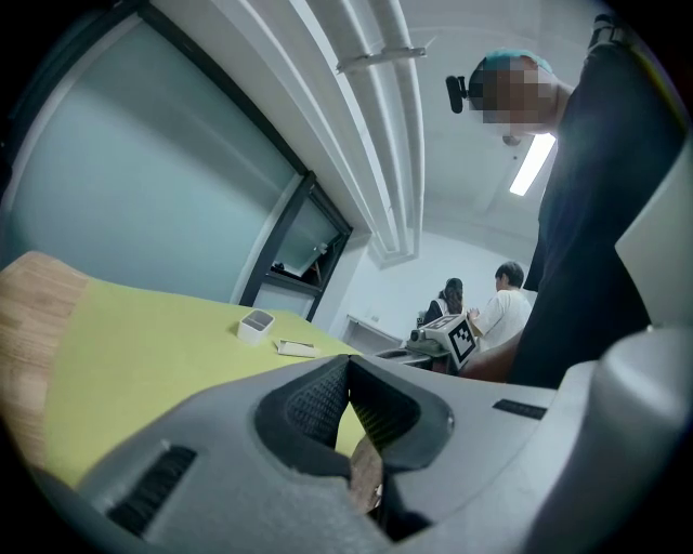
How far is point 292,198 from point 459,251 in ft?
7.745

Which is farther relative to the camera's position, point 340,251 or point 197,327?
point 340,251

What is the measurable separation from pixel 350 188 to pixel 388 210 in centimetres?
56.7

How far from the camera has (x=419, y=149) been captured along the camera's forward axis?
2.598 ft

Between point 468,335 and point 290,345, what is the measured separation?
1.710 ft

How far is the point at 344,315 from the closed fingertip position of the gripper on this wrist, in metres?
1.875

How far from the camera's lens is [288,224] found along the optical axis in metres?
1.154

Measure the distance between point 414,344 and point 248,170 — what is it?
1.188 meters

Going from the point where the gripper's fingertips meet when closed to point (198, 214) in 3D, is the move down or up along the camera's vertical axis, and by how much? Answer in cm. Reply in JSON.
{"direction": "up", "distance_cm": 37.7}

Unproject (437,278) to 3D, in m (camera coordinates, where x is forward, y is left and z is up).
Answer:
(2.206, -1.347, -0.069)

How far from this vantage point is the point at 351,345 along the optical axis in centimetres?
234.7

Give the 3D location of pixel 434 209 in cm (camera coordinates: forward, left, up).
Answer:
(244.0, -148.8, 108.1)

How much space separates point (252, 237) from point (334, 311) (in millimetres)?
1091

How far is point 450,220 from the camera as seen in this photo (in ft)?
7.564

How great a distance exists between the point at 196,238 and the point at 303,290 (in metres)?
1.040

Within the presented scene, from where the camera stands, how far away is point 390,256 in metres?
2.537

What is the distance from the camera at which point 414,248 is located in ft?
7.160

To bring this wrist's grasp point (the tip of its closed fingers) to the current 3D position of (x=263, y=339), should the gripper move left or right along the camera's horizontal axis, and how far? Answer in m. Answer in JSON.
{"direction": "left", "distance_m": 0.319}

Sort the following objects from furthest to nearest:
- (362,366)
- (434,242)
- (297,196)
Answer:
(434,242)
(297,196)
(362,366)

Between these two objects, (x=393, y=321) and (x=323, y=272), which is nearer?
(x=323, y=272)

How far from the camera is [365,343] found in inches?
89.88

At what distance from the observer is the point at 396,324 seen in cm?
225.7

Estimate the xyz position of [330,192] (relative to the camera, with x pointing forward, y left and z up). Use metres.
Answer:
(1.321, 0.127, 0.706)

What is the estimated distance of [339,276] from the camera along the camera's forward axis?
5.960 ft

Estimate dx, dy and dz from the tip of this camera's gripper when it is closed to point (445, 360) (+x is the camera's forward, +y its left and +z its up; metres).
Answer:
(0.088, -0.135, -0.072)

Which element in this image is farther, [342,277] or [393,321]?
[393,321]

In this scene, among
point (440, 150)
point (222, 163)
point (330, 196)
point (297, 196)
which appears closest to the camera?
point (222, 163)
